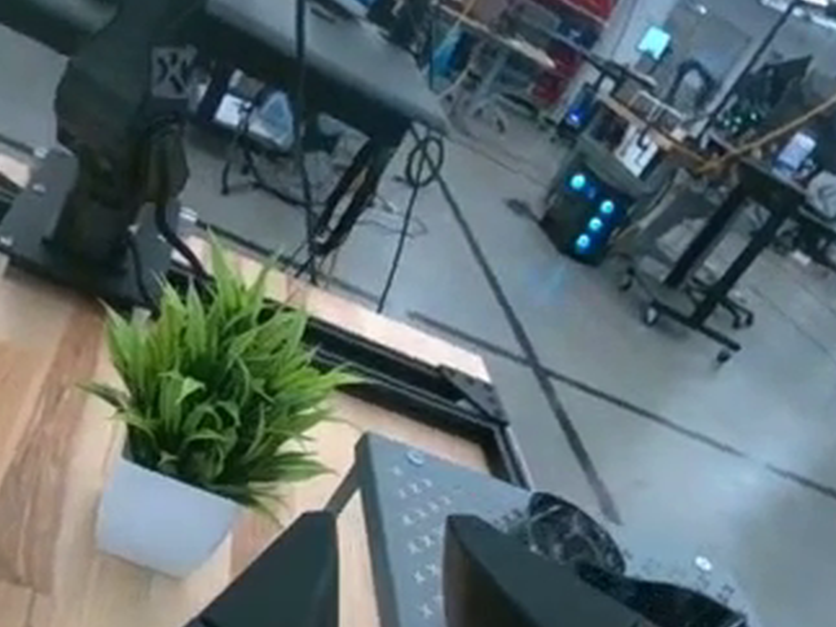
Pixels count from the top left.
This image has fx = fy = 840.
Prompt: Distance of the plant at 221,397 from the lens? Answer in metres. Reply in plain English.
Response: The plant at 221,397 lies at roughly 0.385 metres from the camera.

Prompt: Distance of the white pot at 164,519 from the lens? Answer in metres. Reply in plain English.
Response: The white pot at 164,519 lies at roughly 0.423 metres from the camera.

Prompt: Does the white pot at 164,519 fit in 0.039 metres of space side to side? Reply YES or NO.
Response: NO

